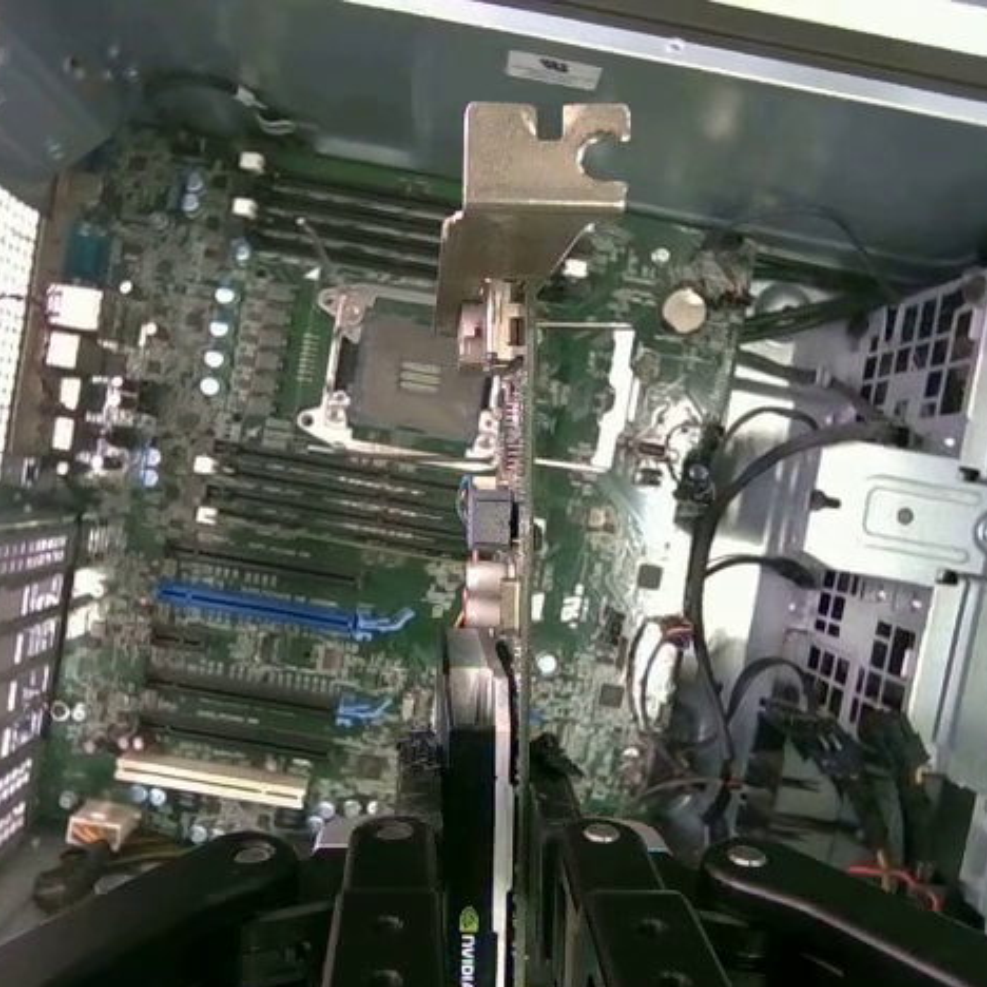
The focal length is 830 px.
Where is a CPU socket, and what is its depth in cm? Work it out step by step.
Position in the image: (399, 399)
Endpoints: (393, 456), (419, 291)
Span in pixels = √((419 - 393)² + (456 - 291)²) = 167 px
True span ≈ 7.5 cm
Depth = focal length × true span / span in pixels = 830 × 7.5 / 167 = 37.3 cm
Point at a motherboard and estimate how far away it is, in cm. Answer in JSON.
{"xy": [273, 433], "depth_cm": 37.8}
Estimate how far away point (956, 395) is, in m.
0.31
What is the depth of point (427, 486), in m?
0.38
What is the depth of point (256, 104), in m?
0.33
